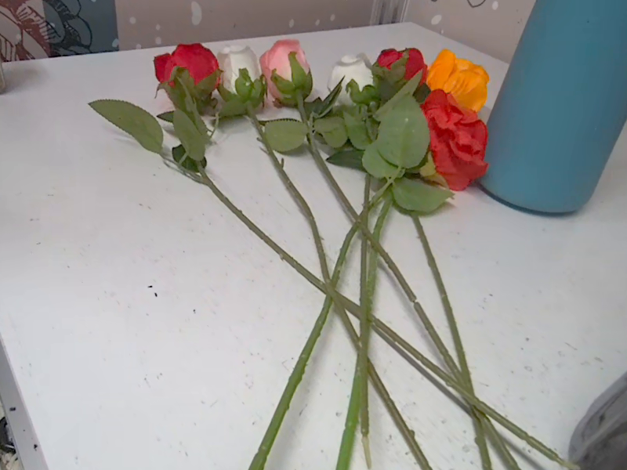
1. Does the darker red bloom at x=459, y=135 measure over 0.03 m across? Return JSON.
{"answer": true}
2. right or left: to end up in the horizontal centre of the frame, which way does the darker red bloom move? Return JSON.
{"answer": "left"}
